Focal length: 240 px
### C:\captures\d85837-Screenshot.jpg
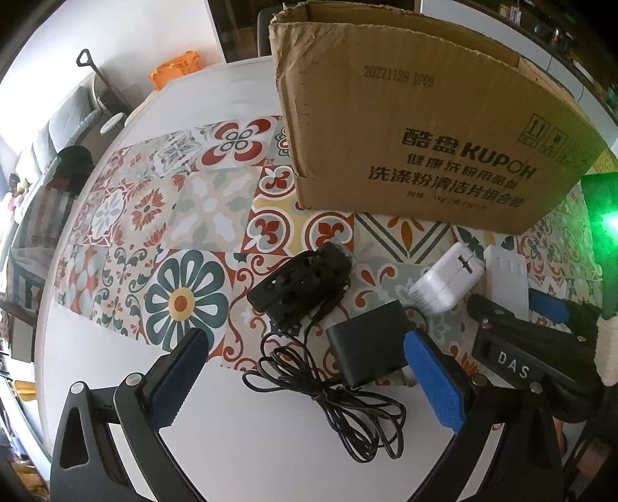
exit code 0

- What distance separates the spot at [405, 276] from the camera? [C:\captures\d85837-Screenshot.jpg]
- Roughly 6.8 inches
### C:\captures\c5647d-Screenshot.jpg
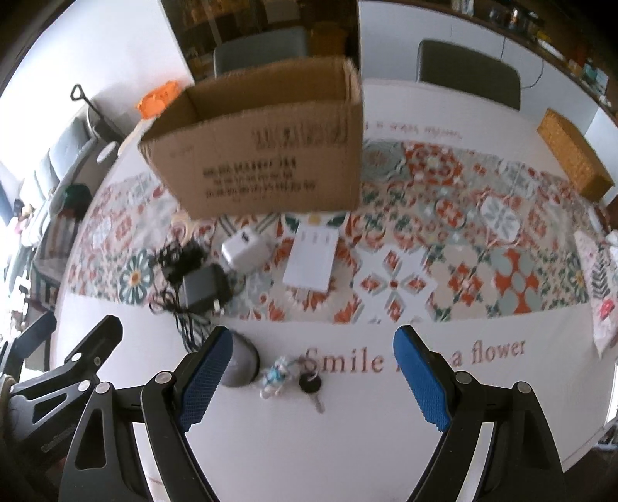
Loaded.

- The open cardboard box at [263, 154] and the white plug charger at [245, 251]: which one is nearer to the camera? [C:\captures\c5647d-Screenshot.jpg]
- The open cardboard box
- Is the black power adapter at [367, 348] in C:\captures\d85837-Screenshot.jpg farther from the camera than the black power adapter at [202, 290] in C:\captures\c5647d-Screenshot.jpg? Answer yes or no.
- No
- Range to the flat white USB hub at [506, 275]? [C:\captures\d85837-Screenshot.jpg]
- Roughly 5.8 inches
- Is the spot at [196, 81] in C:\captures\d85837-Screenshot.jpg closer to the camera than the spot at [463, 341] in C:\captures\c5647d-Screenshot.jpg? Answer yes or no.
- No
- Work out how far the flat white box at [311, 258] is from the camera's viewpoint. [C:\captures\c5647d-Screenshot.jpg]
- Roughly 10.1 inches
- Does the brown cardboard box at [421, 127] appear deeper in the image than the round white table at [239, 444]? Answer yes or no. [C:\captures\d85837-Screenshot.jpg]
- No
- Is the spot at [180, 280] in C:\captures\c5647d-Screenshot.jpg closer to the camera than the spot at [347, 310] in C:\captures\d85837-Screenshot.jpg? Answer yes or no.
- No
